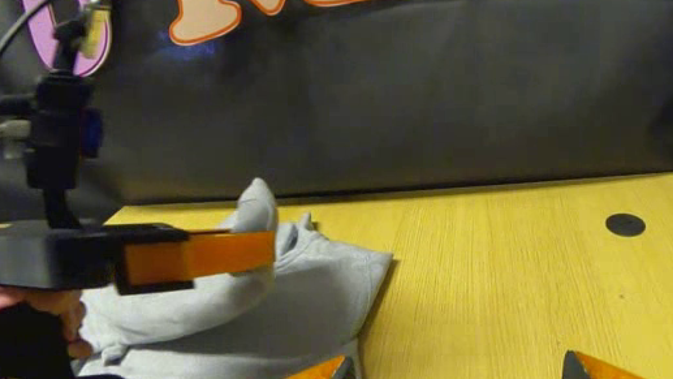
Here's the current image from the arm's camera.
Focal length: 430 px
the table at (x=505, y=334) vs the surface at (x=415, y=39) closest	table at (x=505, y=334)
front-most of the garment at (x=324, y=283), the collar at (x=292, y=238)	garment
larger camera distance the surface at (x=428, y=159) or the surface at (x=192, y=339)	surface at (x=428, y=159)
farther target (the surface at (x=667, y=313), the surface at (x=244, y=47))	surface at (x=244, y=47)
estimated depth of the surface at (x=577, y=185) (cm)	56
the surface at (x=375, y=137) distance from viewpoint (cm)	62
